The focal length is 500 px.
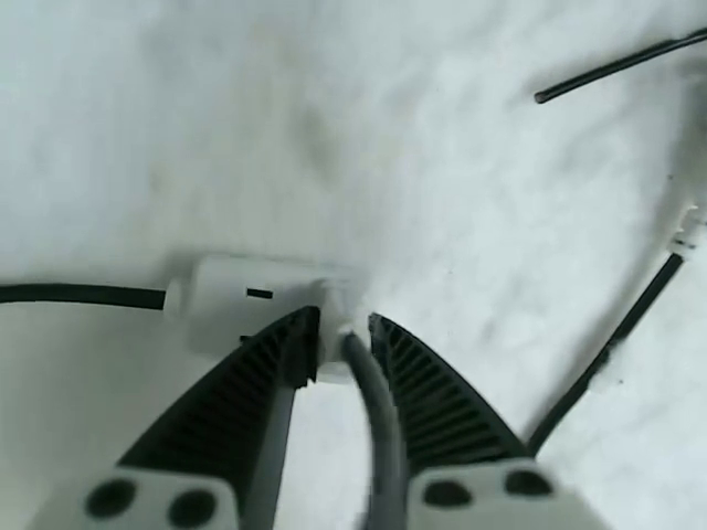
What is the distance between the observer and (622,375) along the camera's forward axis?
14.6 centimetres

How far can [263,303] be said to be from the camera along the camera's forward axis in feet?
0.470

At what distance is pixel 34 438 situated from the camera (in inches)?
5.93

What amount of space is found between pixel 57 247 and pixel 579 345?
152 mm

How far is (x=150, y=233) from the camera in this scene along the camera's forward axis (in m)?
0.143

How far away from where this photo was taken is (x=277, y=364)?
0.365ft

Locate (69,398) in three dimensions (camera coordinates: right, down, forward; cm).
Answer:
(-8.2, 4.1, 14.9)

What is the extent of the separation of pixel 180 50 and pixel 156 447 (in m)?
0.102

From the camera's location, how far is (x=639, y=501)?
151 mm

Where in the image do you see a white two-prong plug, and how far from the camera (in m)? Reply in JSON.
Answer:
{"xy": [334, 321], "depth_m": 0.129}

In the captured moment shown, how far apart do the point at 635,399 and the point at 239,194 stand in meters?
0.129

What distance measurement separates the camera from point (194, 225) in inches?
5.63

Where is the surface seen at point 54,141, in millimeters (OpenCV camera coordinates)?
(-81, -32, 140)

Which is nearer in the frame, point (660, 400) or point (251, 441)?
point (251, 441)

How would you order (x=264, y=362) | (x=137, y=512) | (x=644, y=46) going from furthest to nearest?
1. (x=644, y=46)
2. (x=264, y=362)
3. (x=137, y=512)

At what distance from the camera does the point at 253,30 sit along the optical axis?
0.134 m

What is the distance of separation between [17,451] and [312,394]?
91 millimetres

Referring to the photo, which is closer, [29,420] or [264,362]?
[264,362]
